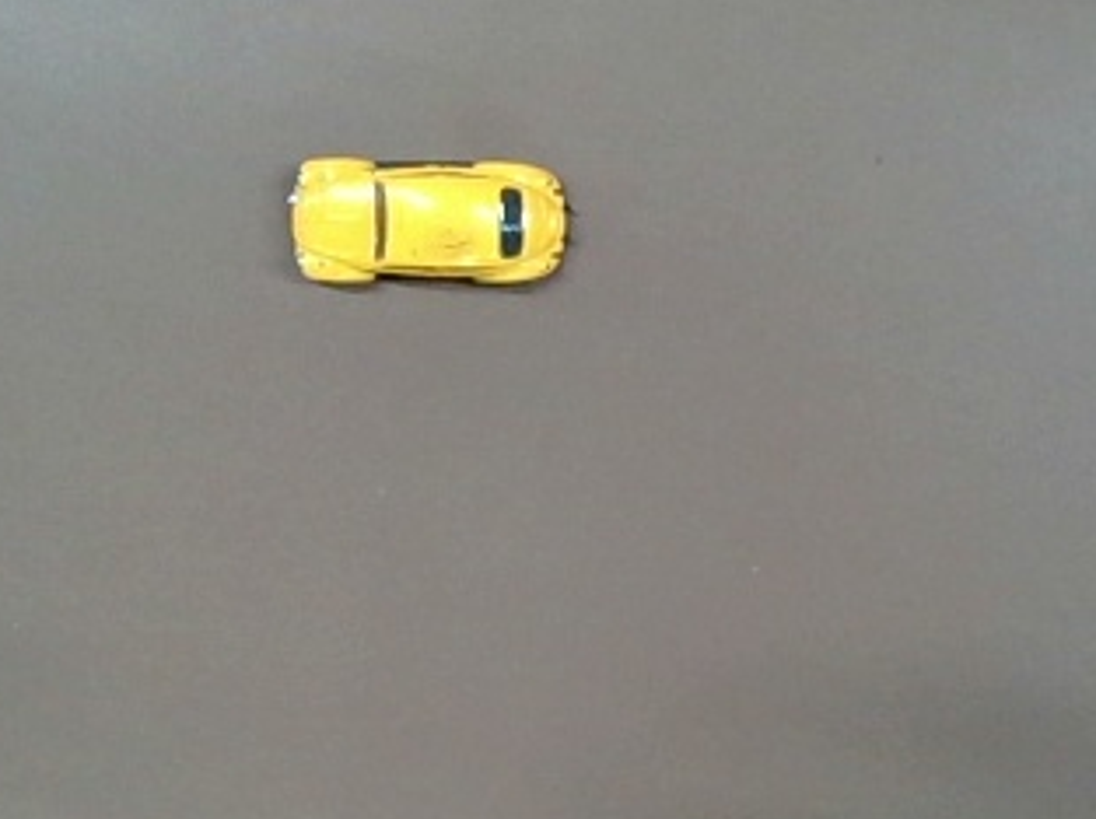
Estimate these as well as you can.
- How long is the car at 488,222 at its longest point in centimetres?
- 10.7 centimeters
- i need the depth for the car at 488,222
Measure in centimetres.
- 51.3 centimeters
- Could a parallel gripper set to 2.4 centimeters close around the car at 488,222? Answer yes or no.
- no
